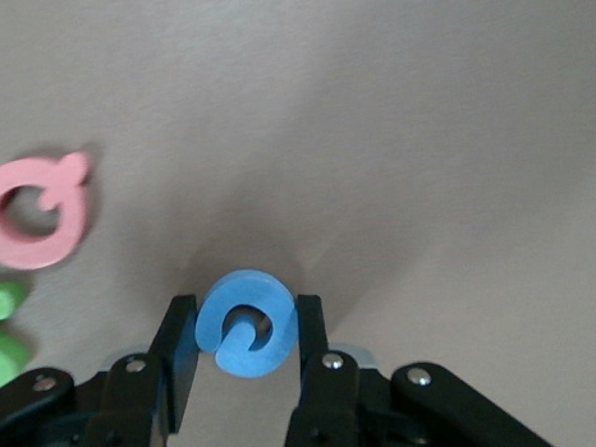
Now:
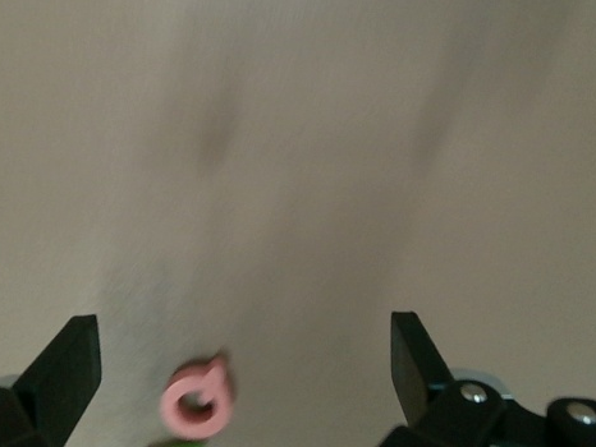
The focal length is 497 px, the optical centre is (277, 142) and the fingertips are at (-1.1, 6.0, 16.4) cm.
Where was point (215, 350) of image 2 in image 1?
[82, 141]
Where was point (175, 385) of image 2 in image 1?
[9, 170]
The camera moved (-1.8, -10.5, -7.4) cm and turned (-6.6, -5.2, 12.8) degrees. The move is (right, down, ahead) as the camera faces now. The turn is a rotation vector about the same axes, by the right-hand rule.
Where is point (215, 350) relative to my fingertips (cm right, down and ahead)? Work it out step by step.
Match in image 1: (82, 141)
Lens distortion: small
With the camera's turn undone = (82, 141) rotated by (6.6, 5.2, -12.8) degrees = (130, 122)
Disparity in y = 122 − 350 = -228 px
Pixels from centre = 122 − 142 = -20 px
Depth = (focal length × move down − pixels from centre × move ahead) ÷ disparity = (497 × (-10.5) − (-20) × (-7.4)) ÷ (-228) = (-5218.5 − 148) ÷ (-228) = -5366.5 ÷ (-228) = 23.5 cm
Right of the camera = (x − centre x) × depth ÷ focal length = (215 − 277) × 23.5 ÷ 497 = -2.9 cm
Down from the camera = (y − centre y) × depth ÷ focal length = (350 − 142) × 23.5 ÷ 497 = 9.8 cm
Offset = (right, down, depth) − fingertips = (-2.9, 9.8, 23.5) − (-1.1, 6.0, 16.4) = (-1.8, 3.8, 7.1) cm
Between the fingers? no
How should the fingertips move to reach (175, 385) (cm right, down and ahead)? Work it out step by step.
Match in image 1: (9, 170)
Lens distortion: small
With the camera's turn undone = (9, 170) rotated by (6.6, 5.2, -12.8) degrees = (72, 164)
Disparity in y = 164 − 385 = -221 px
Pixels from centre = 164 − 142 = 22 px
Depth = (focal length × move down − pixels from centre × move ahead) ÷ disparity = (497 × (-10.5) − 22 × (-7.4)) ÷ (-221) = (-5218.5 − (-162.8)) ÷ (-221) = -5055.7 ÷ (-221) = 22.9 cm
Right of the camera = (x − centre x) × depth ÷ focal length = (175 − 277) × 22.9 ÷ 497 = -4.7 cm
Down from the camera = (y − centre y) × depth ÷ focal length = (385 − 142) × 22.9 ÷ 497 = 11.2 cm
Offset = (right, down, depth) − fingertips = (-4.7, 11.2, 22.9) − (-1.1, 6.0, 16.4) = (-3.6, 5.2, 6.5) cm
Between the fingers? no
